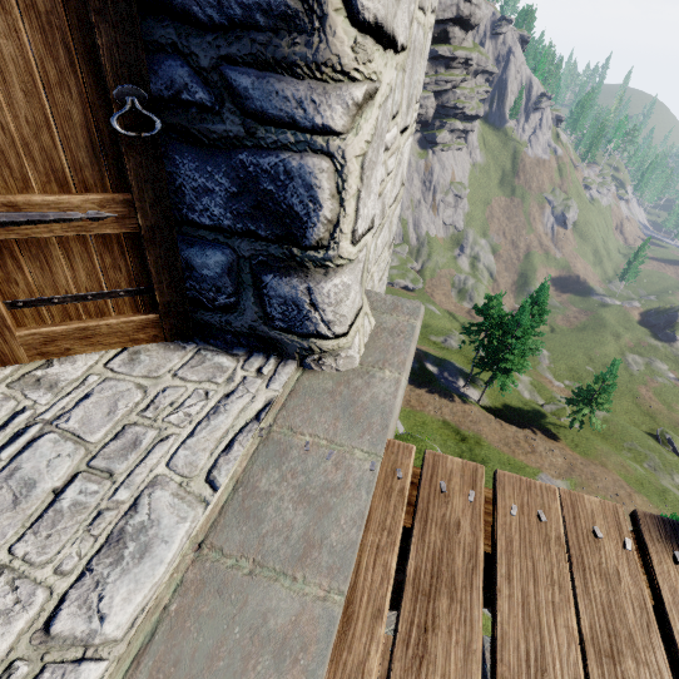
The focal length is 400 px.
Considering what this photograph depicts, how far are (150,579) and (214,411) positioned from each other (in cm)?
66

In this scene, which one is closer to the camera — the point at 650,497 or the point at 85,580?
the point at 85,580

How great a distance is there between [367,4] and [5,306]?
1.74 meters

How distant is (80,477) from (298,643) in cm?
93

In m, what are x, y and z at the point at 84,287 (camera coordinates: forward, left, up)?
(1.78, 1.09, 0.22)

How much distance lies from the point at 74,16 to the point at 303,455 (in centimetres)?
163

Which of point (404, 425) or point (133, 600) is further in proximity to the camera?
point (404, 425)

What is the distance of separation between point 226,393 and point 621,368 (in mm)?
77825

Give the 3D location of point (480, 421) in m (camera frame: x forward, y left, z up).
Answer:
(40.92, -14.74, -8.60)

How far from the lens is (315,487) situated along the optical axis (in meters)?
1.49

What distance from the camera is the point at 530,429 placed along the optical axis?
44.1m

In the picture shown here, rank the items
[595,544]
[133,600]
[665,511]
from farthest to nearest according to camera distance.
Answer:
[665,511]
[595,544]
[133,600]

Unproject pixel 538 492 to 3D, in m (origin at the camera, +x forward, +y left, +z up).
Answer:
(1.56, -0.80, -0.62)

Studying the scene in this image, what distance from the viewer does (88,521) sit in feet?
4.30

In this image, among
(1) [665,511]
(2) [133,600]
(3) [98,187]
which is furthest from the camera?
(1) [665,511]

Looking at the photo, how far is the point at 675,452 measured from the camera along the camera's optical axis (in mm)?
47347

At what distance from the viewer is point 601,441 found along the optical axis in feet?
154

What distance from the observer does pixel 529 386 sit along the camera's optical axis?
5416cm

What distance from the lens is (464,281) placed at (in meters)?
76.8

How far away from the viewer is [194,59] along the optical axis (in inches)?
53.2

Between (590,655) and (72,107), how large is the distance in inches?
94.4

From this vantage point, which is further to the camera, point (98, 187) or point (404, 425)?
point (404, 425)

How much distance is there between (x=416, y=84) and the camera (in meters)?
3.52
